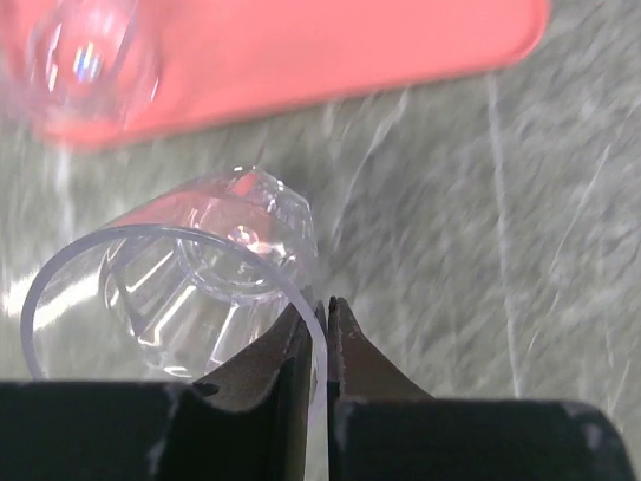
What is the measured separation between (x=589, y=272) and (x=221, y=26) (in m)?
0.285

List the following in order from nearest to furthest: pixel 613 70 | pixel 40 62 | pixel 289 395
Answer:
pixel 289 395, pixel 40 62, pixel 613 70

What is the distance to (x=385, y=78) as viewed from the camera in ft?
0.905

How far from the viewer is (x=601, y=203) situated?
30.8cm

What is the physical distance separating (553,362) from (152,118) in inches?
11.90

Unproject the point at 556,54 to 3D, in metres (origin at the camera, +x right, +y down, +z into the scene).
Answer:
(0.154, -0.121, 0.294)

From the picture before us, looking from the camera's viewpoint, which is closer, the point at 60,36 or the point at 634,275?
the point at 60,36

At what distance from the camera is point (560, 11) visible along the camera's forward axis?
0.292 metres

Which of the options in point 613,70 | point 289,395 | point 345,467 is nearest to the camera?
point 345,467

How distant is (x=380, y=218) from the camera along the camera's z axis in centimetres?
28.7

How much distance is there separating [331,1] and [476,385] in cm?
25.9

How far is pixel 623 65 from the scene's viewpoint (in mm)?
301

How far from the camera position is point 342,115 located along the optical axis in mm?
278

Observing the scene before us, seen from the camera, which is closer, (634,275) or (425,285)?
(425,285)

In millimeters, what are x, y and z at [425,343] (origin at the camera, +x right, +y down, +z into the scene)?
(69, 67, 298)

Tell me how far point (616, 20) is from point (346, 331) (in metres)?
0.316

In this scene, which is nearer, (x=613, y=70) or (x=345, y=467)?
(x=345, y=467)

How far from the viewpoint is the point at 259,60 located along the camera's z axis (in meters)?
0.266

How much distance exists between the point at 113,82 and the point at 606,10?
0.310m

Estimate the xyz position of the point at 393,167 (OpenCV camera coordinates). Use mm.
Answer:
(45, -45, 285)

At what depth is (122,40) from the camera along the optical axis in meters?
0.255

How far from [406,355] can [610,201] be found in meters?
0.177

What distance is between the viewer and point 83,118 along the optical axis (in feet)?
0.838
